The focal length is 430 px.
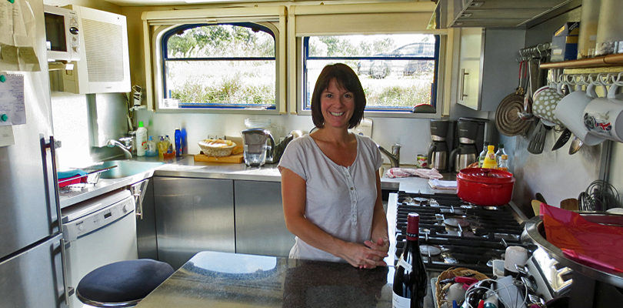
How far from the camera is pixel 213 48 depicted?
368cm

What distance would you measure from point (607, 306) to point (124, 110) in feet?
12.3

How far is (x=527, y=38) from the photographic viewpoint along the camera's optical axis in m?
2.22

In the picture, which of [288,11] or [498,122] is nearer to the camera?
[498,122]

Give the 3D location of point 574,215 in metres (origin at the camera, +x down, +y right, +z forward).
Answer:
(0.13, 0.57, 0.92)

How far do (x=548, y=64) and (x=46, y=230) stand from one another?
222cm

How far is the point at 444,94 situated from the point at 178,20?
2228 millimetres

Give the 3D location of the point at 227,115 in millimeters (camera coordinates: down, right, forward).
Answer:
(-329, -727, 3697)

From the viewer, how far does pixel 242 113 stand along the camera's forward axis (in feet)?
11.9

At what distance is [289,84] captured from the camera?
3.49 metres

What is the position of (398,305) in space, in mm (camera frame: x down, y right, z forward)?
(334, 193, 945)

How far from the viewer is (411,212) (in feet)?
6.72

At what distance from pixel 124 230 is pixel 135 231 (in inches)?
6.6

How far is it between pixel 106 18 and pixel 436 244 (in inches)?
109

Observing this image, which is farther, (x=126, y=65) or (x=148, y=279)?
(x=126, y=65)

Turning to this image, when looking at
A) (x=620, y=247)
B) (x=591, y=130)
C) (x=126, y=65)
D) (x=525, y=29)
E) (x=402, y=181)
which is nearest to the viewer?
(x=620, y=247)

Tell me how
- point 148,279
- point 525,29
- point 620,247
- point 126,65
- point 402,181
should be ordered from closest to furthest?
1. point 620,247
2. point 148,279
3. point 525,29
4. point 402,181
5. point 126,65

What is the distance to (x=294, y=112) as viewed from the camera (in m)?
3.50

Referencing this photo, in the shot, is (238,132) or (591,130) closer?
(591,130)

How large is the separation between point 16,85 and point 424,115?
2629 millimetres

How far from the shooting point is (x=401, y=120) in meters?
3.43

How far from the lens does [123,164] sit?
3426mm

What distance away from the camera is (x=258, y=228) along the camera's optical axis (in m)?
3.09
